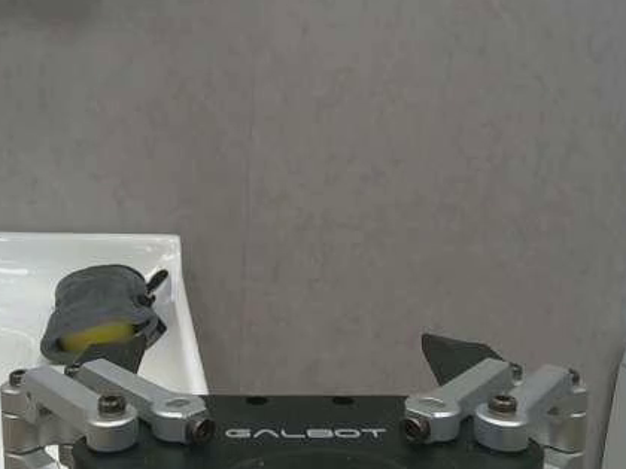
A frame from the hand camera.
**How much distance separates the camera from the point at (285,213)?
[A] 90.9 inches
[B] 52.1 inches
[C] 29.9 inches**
[C] 29.9 inches

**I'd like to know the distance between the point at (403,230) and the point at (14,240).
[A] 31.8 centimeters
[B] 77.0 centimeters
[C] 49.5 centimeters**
[C] 49.5 centimeters

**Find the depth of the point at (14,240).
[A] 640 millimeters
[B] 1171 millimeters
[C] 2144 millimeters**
[A] 640 millimeters

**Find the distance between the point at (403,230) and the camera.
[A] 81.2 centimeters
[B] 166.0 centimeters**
[A] 81.2 centimeters

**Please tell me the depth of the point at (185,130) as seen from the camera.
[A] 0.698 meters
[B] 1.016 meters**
[A] 0.698 meters

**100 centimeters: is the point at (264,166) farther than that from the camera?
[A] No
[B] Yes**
[A] No

